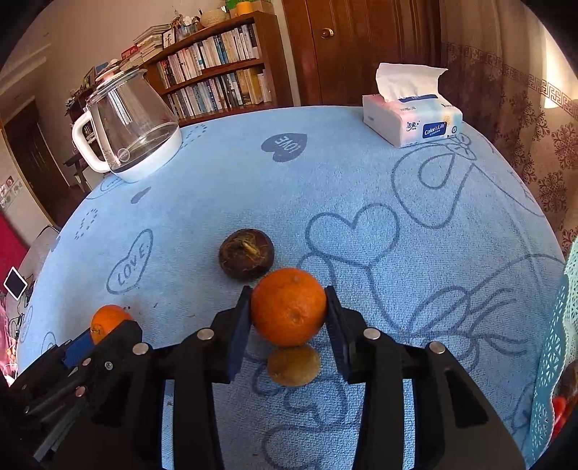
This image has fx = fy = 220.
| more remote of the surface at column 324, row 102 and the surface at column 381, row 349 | surface at column 324, row 102 |
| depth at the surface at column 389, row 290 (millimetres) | 133 |
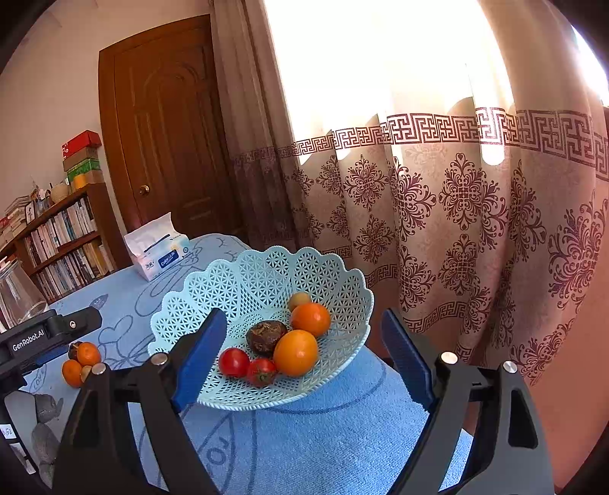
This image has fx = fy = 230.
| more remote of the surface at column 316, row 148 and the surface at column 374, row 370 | surface at column 316, row 148 |
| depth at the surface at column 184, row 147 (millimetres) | 1189 |
